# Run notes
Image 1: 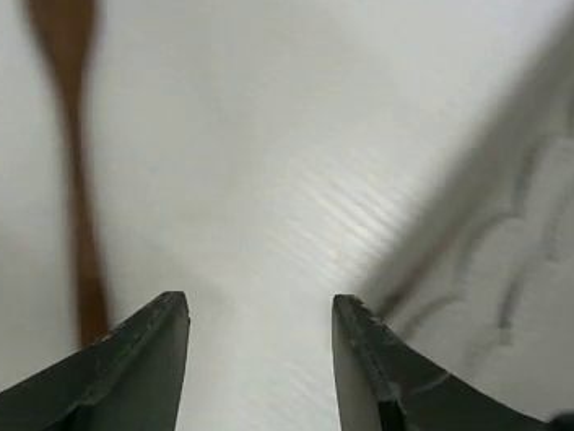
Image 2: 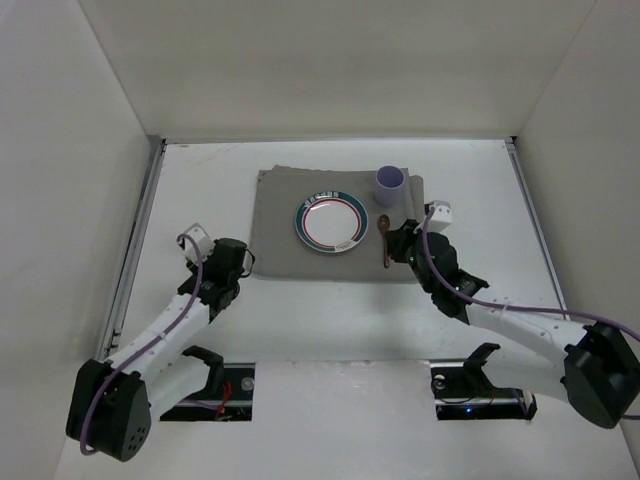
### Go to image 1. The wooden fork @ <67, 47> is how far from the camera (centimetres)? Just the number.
20

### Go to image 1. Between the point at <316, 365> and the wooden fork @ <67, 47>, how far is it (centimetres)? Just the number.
13

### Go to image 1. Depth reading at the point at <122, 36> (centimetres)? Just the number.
21

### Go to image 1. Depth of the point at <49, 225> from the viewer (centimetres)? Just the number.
20

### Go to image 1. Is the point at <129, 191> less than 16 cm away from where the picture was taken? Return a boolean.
false

